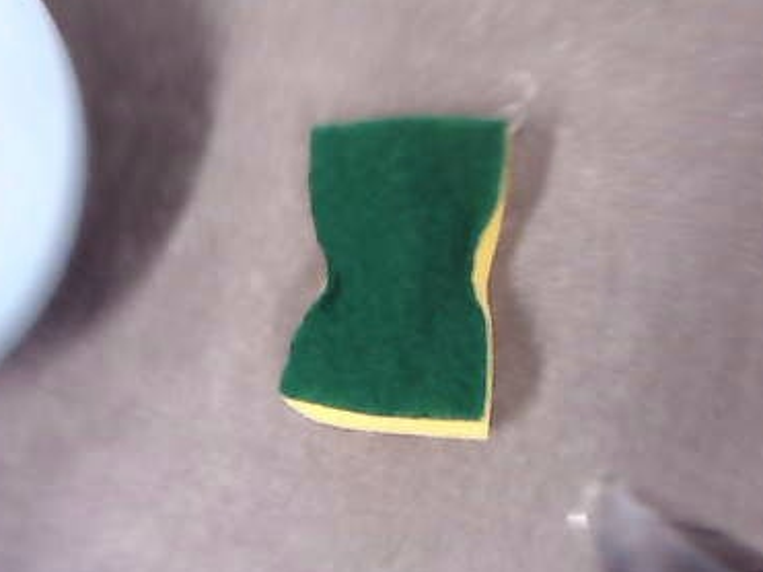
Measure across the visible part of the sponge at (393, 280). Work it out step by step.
Physical span ≈ 10.4 cm
Edges: (383, 431), (405, 115)
Apparent span = √((405 − 383)² + (431 − 115)²) = 317 px
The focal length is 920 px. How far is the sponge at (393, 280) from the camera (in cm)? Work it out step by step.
Depth = focal length × physical span / apparent span = 920 × 10.4 / 317 = 30.2 cm
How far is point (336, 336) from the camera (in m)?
0.30
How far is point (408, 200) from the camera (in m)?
0.30
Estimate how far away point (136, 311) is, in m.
0.36
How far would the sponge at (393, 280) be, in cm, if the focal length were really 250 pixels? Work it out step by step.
Depth = focal length × physical span / apparent span = 250 × 10.4 / 317 = 8.2 cm
